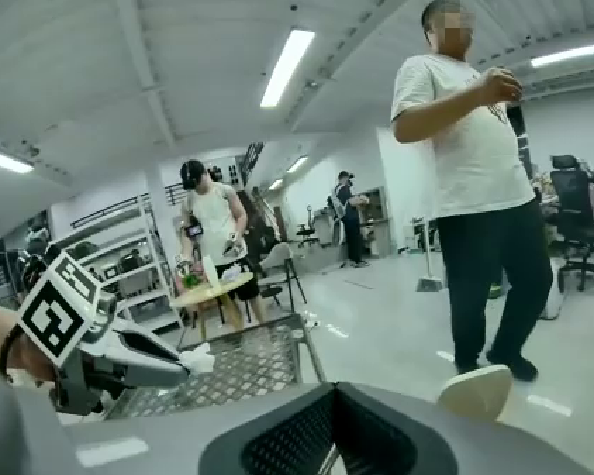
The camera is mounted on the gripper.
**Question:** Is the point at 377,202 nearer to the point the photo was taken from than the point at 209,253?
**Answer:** no

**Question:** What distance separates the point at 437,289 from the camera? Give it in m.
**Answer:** 1.8 meters

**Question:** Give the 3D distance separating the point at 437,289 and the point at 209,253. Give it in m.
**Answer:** 2.2 meters

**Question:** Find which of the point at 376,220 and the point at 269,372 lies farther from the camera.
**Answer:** the point at 376,220

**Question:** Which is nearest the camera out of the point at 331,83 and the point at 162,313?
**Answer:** the point at 331,83

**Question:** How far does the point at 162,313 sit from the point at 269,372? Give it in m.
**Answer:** 3.6 meters

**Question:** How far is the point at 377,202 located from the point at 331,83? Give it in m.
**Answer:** 2.2 meters

